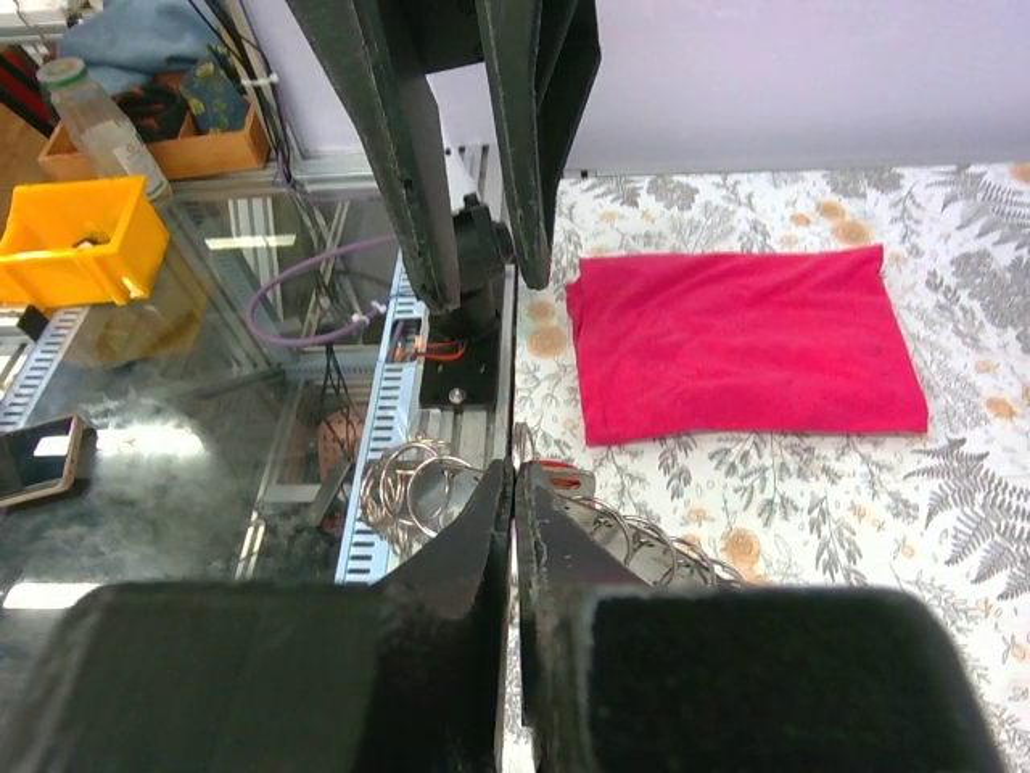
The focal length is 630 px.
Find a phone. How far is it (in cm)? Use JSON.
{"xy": [37, 454], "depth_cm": 55.8}
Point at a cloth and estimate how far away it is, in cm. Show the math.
Pixel: (728, 342)
Opposite edges: (577, 351), (902, 339)
Size in the image = √((902 − 577)² + (351 − 339)²) = 325 px
Real size ≈ 29.3 cm
Distance from the camera = focal length × real size / size in the image = 630 × 29.3 / 325 = 56.8 cm
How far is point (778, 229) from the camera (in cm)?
67.9
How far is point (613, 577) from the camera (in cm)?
8.1
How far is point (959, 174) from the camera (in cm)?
71.2
